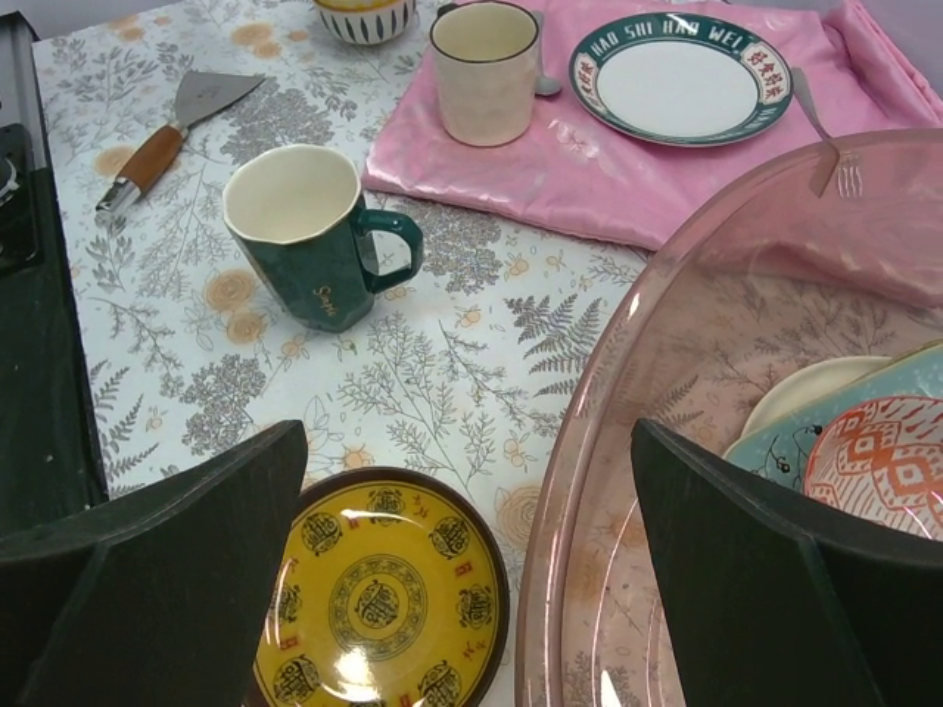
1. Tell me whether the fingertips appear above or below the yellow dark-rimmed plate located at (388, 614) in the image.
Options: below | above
above
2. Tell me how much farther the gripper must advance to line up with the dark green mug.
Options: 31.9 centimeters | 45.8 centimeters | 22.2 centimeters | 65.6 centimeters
22.2 centimeters
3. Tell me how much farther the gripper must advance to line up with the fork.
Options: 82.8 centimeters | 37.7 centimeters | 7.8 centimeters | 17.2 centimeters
17.2 centimeters
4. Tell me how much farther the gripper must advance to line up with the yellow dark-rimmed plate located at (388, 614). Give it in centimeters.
1.4 centimeters
